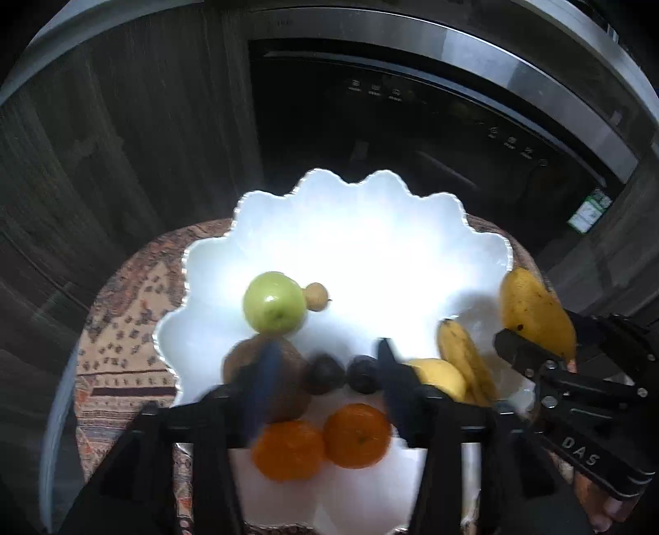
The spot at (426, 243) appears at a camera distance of 21.7 cm.
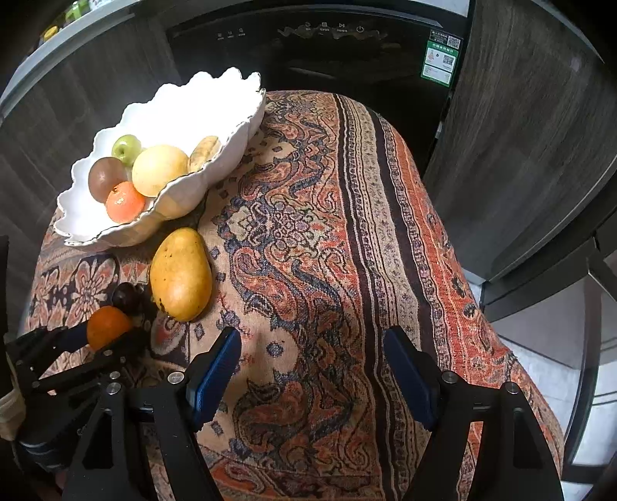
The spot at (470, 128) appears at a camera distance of 26.4 cm.
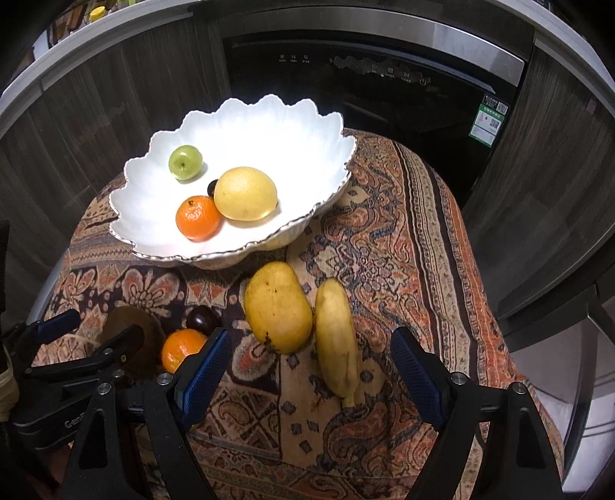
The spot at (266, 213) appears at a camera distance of 21.9 cm.
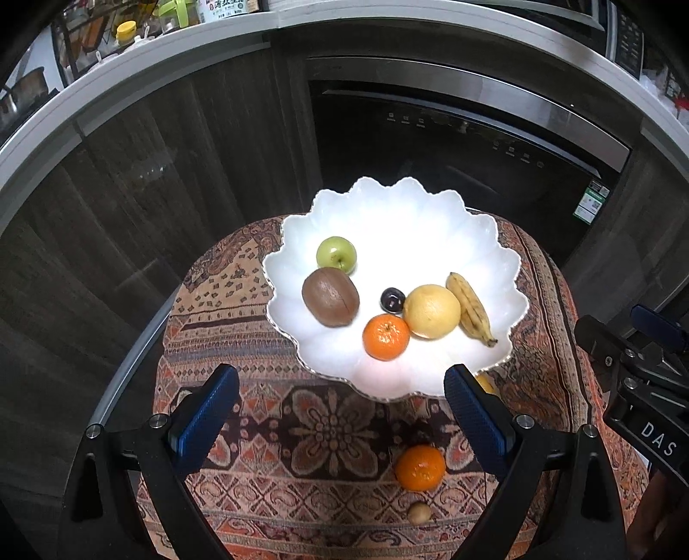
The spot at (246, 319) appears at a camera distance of 31.1 cm.
